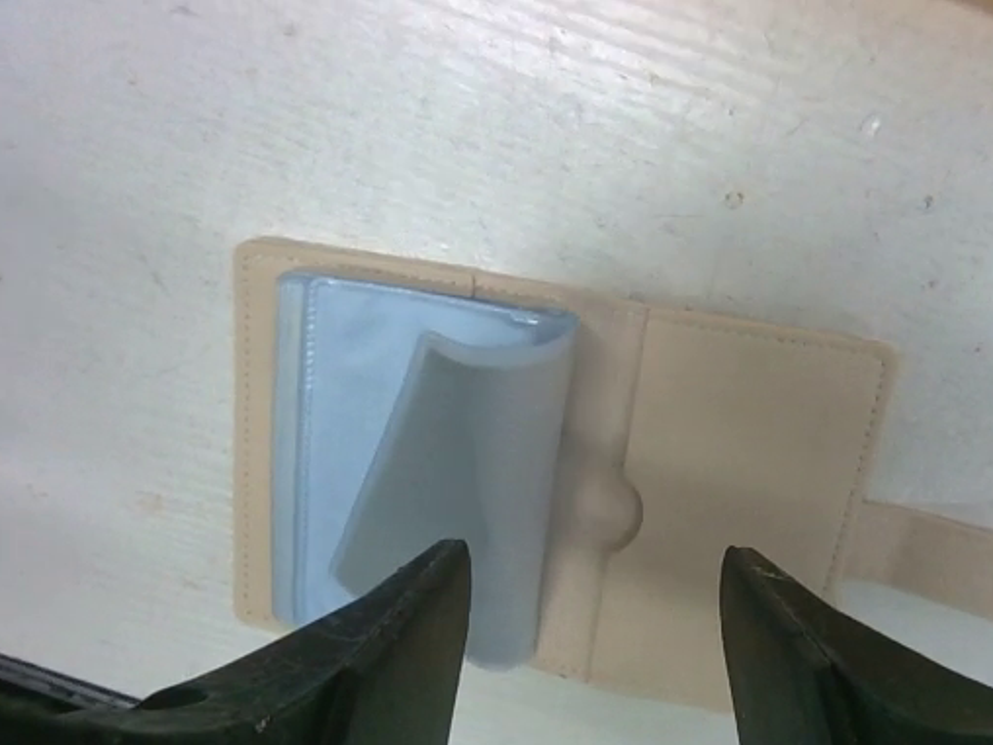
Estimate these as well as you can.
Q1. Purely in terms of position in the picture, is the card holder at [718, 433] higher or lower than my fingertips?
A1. higher

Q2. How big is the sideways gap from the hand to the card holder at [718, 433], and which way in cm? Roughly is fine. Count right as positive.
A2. 3

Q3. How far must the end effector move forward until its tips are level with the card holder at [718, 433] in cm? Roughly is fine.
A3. 5

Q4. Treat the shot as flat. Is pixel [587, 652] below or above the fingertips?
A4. below

